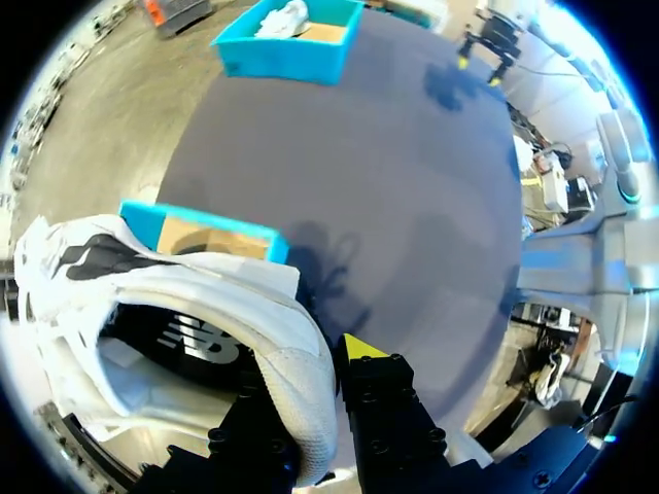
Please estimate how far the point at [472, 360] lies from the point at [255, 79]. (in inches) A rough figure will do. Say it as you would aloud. Thirty-seven inches.
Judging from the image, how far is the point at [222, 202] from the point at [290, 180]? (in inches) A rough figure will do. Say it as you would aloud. Six inches.
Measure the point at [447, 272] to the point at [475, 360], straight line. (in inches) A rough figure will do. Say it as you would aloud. Eleven inches.
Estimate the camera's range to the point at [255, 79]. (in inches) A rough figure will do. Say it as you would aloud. Sixteen inches.
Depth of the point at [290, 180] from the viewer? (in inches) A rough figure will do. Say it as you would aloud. Sixteen inches.
